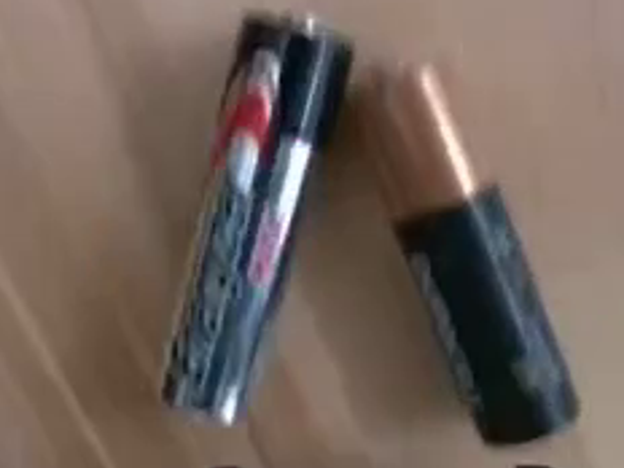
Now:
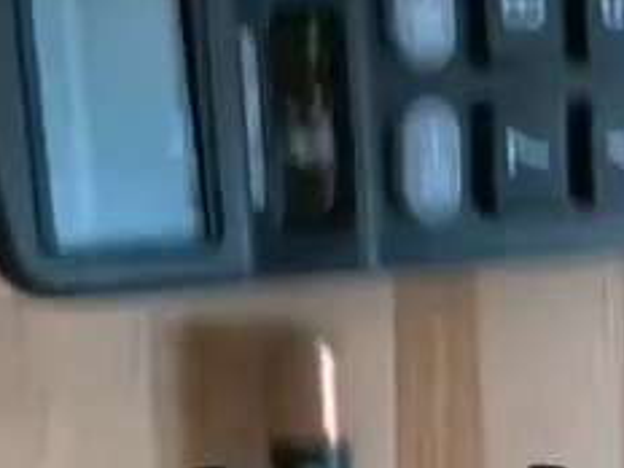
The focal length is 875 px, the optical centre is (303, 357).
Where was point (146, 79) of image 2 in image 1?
out of view
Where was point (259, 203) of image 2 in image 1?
out of view
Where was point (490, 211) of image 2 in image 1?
out of view
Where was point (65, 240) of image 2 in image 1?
out of view
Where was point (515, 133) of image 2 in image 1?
out of view
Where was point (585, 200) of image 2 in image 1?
out of view
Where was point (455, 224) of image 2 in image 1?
out of view
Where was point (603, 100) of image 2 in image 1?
out of view
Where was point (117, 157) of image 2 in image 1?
out of view
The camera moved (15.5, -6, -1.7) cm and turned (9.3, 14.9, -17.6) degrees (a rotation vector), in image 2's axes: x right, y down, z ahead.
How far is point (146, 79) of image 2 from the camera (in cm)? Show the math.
Match in image 1: out of view, so can't triangulate
Depth ≈ 11.2 cm
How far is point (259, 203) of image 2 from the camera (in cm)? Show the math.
Match in image 1: out of view, so can't triangulate
Depth ≈ 12.0 cm
